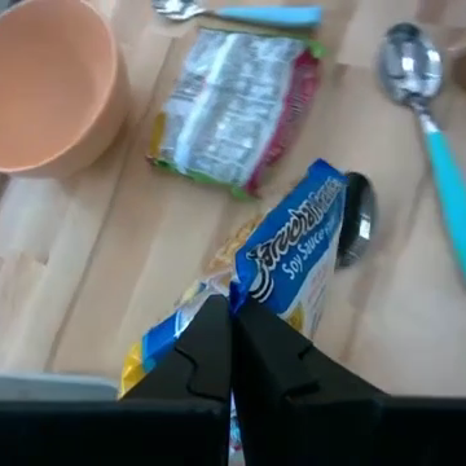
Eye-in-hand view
If a sensor reports each object's distance from the lens in meters, which reading would be lower, the silver-and-red pouch located at (238, 106) or the blue-and-yellow snack packet located at (289, 253)?
the blue-and-yellow snack packet

Cropping steadily from the right border, which object starts losing pixels first: the blue-and-yellow snack packet located at (289, 253) or the teal-handled spoon located at (436, 143)?
the teal-handled spoon

Reading this image like a line of Arabic text, which would you reach first, the silver-and-red pouch located at (238, 106) or the teal-handled spoon located at (436, 143)?
the teal-handled spoon

Someone sees this photo directly on a screen. Which half, left or right, should they look at to find the peach bowl located at (34, 88)?
left

If the goal is to get the peach bowl located at (34, 88) farther from the photo's vertical midline, should I tap its right or left side?
right

